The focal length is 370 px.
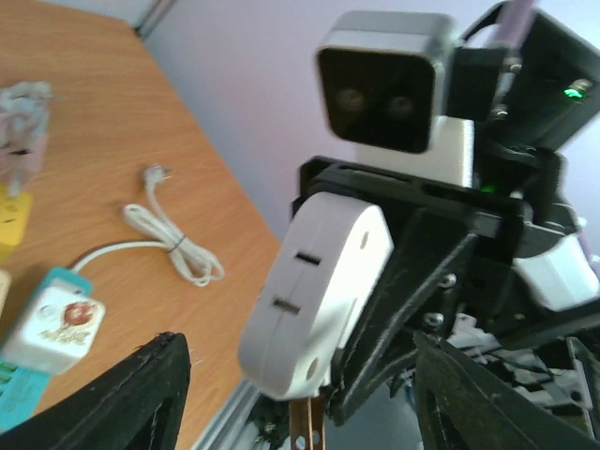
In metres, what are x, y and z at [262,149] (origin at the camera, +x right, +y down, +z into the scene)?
(-0.079, -0.164, 0.826)

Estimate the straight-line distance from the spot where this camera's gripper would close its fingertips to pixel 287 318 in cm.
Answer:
1.6

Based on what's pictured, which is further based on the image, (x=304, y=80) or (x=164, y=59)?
(x=164, y=59)

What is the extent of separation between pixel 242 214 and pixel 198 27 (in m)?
0.421

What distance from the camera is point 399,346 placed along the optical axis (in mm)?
135

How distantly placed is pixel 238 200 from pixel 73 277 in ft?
1.347

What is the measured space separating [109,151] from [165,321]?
11.10 inches

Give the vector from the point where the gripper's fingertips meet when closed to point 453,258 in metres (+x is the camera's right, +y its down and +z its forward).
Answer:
(0.051, -0.022, 0.026)

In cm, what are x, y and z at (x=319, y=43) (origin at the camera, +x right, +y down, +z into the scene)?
(4.4, -35.1, 71.6)

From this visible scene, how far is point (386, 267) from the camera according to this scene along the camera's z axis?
0.120 meters

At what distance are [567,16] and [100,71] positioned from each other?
0.780 m

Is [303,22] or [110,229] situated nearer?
[110,229]

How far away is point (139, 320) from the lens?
1.562ft

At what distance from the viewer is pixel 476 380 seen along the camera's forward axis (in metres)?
0.067

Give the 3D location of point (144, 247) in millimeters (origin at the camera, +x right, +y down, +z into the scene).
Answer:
(-225, 36, 540)

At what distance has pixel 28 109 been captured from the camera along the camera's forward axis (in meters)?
0.336

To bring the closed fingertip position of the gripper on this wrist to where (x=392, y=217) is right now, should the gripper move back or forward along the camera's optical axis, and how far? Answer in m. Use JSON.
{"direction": "forward", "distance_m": 0.041}

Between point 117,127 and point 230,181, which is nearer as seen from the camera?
point 117,127

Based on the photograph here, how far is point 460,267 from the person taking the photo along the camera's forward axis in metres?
0.131

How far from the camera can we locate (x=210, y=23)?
0.780 metres

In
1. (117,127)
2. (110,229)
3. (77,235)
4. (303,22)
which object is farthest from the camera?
(303,22)

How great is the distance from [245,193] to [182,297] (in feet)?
1.093

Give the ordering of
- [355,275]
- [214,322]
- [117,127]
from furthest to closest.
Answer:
[117,127]
[214,322]
[355,275]

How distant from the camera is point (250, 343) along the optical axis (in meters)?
0.087

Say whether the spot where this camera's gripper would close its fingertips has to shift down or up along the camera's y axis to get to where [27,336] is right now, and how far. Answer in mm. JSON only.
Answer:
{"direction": "down", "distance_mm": 60}

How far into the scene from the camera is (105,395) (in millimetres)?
64

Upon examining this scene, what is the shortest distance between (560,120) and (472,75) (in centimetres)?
9.6
